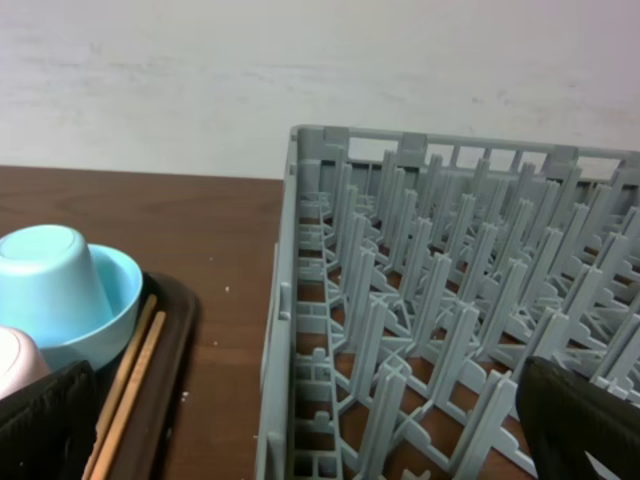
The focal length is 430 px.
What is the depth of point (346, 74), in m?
0.55
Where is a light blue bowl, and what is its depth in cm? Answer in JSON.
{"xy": [95, 347], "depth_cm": 27.2}
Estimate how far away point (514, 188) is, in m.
0.46
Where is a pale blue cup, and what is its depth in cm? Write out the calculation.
Pixel: (51, 304)
Edges: (21, 229), (63, 341)
Apparent span = sqrt((63 - 21)^2 + (341 - 229)^2) = 120 px
Actual span ≈ 7.9 cm
Distance = focal length * actual span / apparent span = 430 * 7.9 / 120 = 28.3 cm
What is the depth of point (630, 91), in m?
0.57
